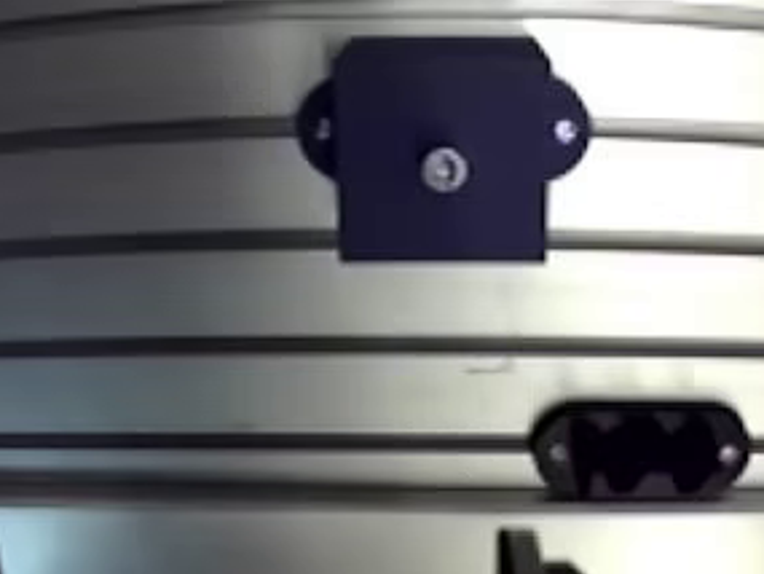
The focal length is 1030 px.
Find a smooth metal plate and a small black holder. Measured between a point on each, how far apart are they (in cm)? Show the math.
Smooth metal plate: at (601, 296), depth ≈ 44.4 cm
Small black holder: at (446, 124), depth ≈ 34.1 cm
Gap in the image plane ≈ 8.3 cm
Depth gap = 44.4 − 34.1 = 10.3 cm
Straight-line distance = √(gap in the image plane² + depth gap²) = √(8.3² + 10.3²) = 13.2 cm
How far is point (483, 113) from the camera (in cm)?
33.9
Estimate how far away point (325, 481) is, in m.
0.493
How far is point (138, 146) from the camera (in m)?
0.414
